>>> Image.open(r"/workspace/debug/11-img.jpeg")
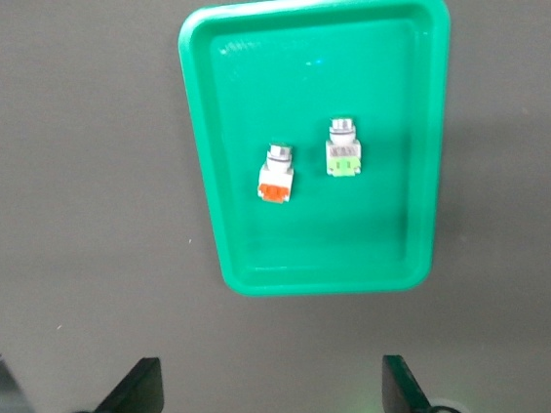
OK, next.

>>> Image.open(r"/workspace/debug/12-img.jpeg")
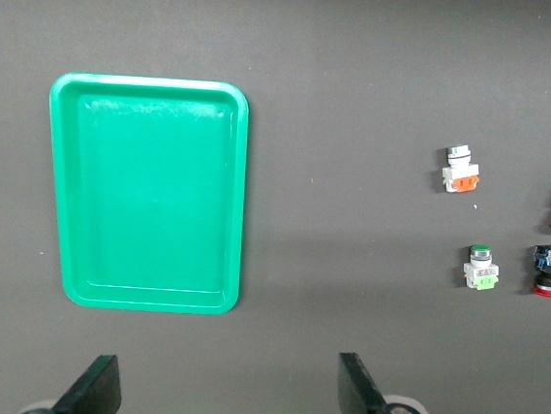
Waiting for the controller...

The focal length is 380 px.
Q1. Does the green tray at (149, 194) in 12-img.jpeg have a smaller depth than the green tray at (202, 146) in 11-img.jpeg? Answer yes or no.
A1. No

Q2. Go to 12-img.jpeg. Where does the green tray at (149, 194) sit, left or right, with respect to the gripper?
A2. left

